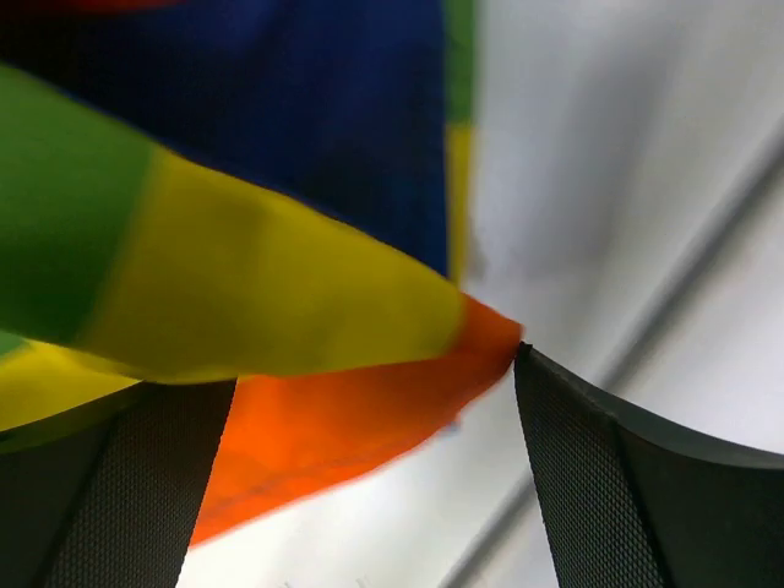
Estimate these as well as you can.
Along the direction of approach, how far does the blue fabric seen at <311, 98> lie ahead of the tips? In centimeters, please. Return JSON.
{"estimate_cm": 4.2}

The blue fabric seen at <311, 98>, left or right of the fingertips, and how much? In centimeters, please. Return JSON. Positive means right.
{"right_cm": -1.6}

